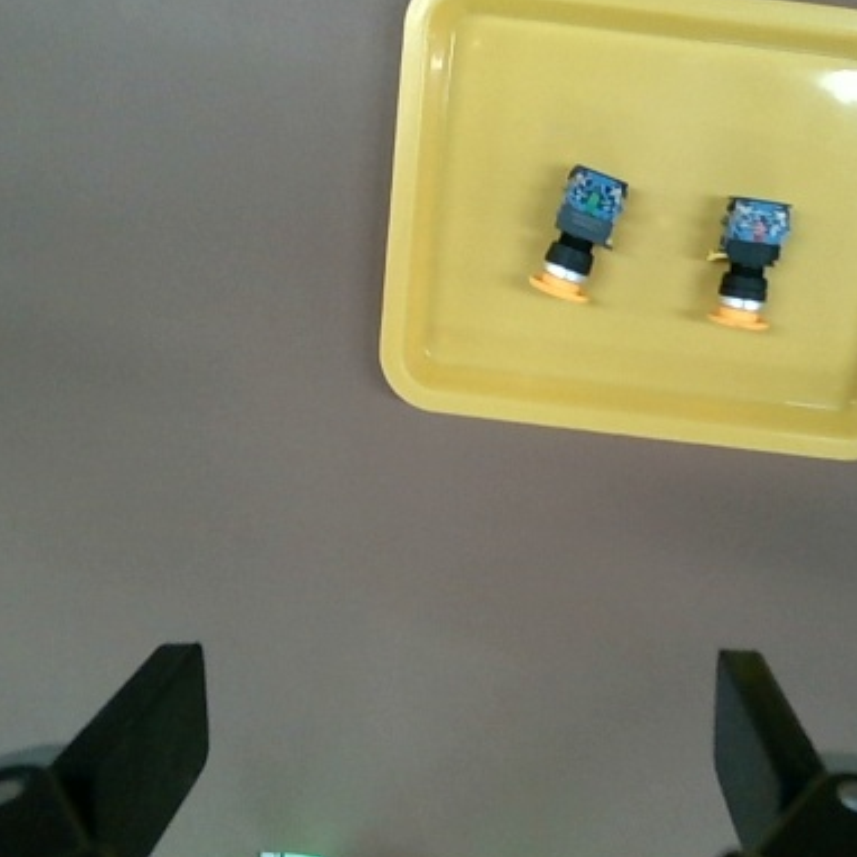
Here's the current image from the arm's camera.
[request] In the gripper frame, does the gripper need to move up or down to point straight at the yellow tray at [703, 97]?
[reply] up
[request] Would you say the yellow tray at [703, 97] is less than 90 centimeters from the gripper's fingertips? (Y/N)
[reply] Y
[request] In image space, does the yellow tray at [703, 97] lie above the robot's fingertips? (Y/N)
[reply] Y
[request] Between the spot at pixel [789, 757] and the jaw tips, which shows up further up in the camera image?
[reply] the jaw tips
